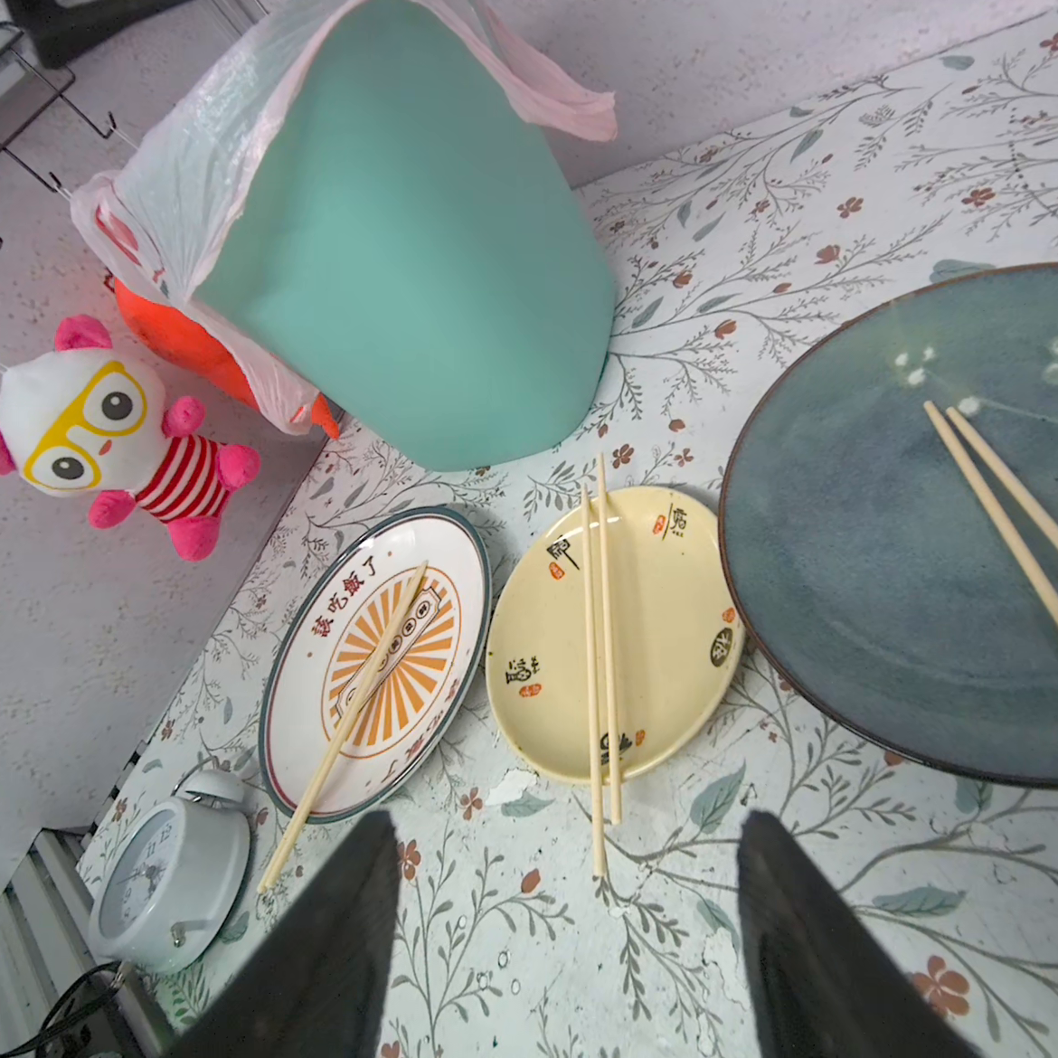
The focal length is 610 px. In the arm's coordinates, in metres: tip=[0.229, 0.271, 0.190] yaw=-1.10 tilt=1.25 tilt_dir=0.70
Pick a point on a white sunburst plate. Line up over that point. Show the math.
White sunburst plate: pixel (354, 599)
Spot straight below the gripper: (864, 971)
Offset right in the image ~ -0.301 m
Offset up in the image ~ 0.226 m
Image right, in the arm's axes = (cos(yaw), sin(yaw)) = (cos(-1.10), sin(-1.10)) = (0.454, -0.891)
Image up, in the arm's axes = (-sin(yaw), cos(yaw)) = (0.891, 0.454)
Move = offset right * image right + offset up * image up = -0.301 * (0.454, -0.891) + 0.226 * (0.891, 0.454) = (0.065, 0.371) m
Goal = tip + move = (0.229, 0.271) + (0.065, 0.371) = (0.294, 0.642) m
Distance to move = sqrt(0.065**2 + 0.371**2) = 0.377 m
Lined up already (within 0.02 m)? 0.377 >= 0.02, so no
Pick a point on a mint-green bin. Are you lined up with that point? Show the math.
Mint-green bin: pixel (414, 272)
Spot straight below the gripper: (864, 971)
Offset right in the image ~ -0.106 m
Offset up in the image ~ 0.273 m
Image right, in the arm's axes = (cos(yaw), sin(yaw)) = (cos(-1.10), sin(-1.10)) = (0.454, -0.891)
Image up, in the arm's axes = (-sin(yaw), cos(yaw)) = (0.891, 0.454)
Move = offset right * image right + offset up * image up = -0.106 * (0.454, -0.891) + 0.273 * (0.891, 0.454) = (0.195, 0.218) m
Goal = tip + move = (0.229, 0.271) + (0.195, 0.218) = (0.424, 0.489) m
Distance to move = sqrt(0.195**2 + 0.218**2) = 0.292 m
Lined up (within 0.02 m)? 0.292 >= 0.02, so no
